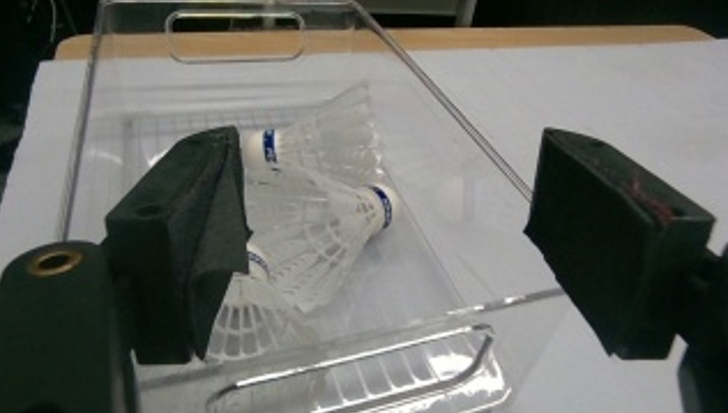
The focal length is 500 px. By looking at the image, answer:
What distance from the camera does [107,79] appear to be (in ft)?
0.874

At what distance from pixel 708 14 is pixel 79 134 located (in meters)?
1.413

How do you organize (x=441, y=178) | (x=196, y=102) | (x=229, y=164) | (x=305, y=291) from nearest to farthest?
(x=229, y=164)
(x=305, y=291)
(x=441, y=178)
(x=196, y=102)

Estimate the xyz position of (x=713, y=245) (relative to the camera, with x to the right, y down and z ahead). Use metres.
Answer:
(0.214, 0.024, 0.305)

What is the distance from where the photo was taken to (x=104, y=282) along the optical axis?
0.223 ft

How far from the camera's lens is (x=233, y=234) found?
0.331 feet

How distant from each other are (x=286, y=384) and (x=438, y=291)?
12.3cm

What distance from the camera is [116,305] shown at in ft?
0.218

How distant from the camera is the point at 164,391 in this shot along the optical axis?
0.122 metres

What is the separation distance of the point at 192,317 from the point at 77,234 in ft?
0.341

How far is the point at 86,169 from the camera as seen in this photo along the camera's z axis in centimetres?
18.8

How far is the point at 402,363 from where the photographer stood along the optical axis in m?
0.153

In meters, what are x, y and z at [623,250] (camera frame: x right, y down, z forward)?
(0.042, 0.007, 0.082)

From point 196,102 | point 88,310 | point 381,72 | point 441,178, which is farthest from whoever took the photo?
point 196,102

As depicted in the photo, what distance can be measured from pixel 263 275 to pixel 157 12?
0.616 feet

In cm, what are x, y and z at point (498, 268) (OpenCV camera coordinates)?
(5.7, 2.6, 21.3)

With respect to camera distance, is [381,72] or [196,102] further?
[196,102]

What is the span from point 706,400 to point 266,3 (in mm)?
312

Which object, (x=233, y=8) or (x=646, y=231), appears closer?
(x=646, y=231)

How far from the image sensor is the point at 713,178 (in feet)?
1.200

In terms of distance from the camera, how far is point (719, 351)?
0.227ft

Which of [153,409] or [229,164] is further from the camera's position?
[153,409]

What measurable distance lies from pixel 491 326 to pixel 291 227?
11.0 centimetres
